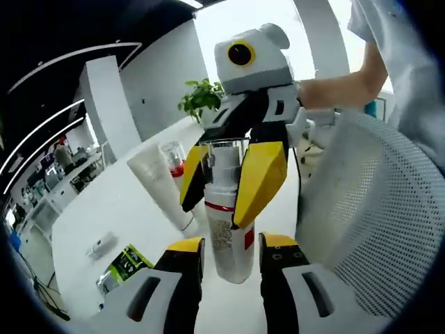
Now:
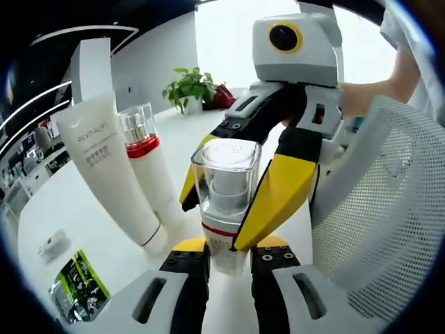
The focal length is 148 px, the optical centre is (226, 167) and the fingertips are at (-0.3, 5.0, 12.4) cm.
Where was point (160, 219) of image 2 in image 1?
[192, 214]
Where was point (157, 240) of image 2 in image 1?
[191, 227]
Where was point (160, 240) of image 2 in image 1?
[193, 228]
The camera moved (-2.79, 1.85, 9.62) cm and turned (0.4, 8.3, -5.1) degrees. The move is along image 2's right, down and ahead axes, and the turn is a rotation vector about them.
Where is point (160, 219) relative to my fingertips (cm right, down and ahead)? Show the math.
In image 1: (192, 214)
Lens distortion: too large to triangulate
Depth ≈ 16.7 cm
Right of the camera ≈ -8.4 cm
Down from the camera ≈ 6.6 cm
From the fingertips = (right, down, depth) - fingertips = (-8.4, 6.6, 16.7) - (-0.3, 5.0, 12.4) = (-8.1, 1.6, 4.3) cm
If I closed now, would that point be between the fingertips? no
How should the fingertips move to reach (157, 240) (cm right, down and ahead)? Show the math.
In image 1: (191, 227)
Lens distortion: too large to triangulate
Depth ≈ 15.2 cm
Right of the camera ≈ -8.5 cm
Down from the camera ≈ 9.0 cm
From the fingertips = (right, down, depth) - fingertips = (-8.5, 9.0, 15.2) - (-0.3, 5.0, 12.4) = (-8.2, 4.0, 2.8) cm
If I closed now, would that point be between the fingertips? no
